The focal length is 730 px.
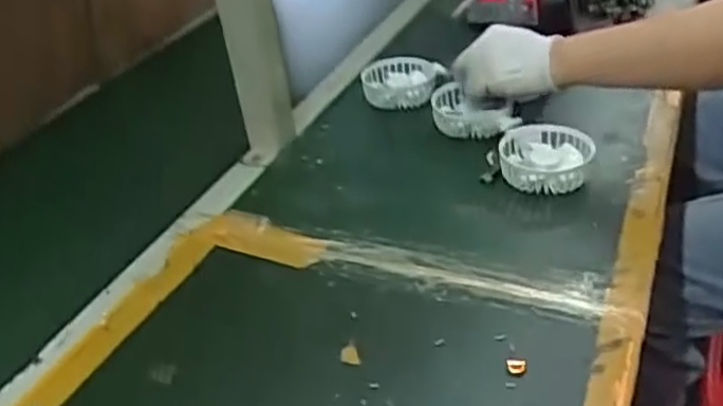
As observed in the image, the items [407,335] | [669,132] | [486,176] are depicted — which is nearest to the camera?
[407,335]

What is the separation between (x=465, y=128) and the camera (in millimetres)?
794

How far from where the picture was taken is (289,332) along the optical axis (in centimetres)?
58.0

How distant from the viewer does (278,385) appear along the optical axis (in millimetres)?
539

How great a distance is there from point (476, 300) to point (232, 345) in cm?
19.7

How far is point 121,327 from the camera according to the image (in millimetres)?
587

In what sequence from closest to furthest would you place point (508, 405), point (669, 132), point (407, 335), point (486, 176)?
point (508, 405)
point (407, 335)
point (486, 176)
point (669, 132)

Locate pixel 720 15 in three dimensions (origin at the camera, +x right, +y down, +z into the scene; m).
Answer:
(0.328, -0.171, 0.667)

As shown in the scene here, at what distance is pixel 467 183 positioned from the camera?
733 mm

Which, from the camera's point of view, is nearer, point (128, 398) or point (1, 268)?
point (128, 398)

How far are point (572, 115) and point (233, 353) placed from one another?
493 mm

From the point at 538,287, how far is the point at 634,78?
260mm

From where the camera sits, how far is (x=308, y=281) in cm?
62.3

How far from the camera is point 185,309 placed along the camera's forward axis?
61.0 cm

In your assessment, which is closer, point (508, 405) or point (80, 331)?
point (508, 405)

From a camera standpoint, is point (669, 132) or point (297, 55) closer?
point (669, 132)

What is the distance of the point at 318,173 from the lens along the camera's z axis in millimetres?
779

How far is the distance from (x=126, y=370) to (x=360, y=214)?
272 millimetres

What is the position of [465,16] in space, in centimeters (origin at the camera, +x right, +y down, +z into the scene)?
(15.7, -28.0, 109.8)

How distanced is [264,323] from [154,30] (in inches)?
19.11

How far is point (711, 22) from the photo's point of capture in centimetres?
67.0

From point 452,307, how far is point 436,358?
0.060 m

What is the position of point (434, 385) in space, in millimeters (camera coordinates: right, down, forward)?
(52, 130, 520)
